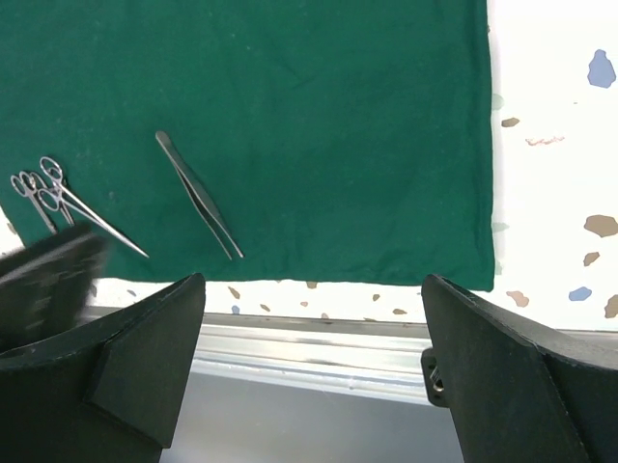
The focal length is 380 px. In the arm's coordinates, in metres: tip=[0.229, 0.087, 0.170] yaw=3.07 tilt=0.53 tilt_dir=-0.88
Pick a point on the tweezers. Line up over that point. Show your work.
Tweezers: pixel (203, 202)
Where the gripper would land: (397, 165)
Error right in the image ≈ -0.182 m
Error up in the image ≈ -0.059 m
Image right, in the arm's axes = (cos(yaw), sin(yaw)) = (cos(3.07), sin(3.07)) = (-0.997, 0.072)
Image up, in the arm's axes = (-sin(yaw), cos(yaw)) = (-0.072, -0.997)
Move = error right × image right + error up × image up = -0.182 × (-0.997, 0.072) + (-0.059) × (-0.072, -0.997) = (0.186, 0.046) m
New position = tip + move = (0.229, 0.087) + (0.186, 0.046) = (0.415, 0.133) m
Length of the move = √(0.186² + 0.046²) = 0.192 m
Lined up before moving (within 0.02 m)? 0.192 ≥ 0.02, so no
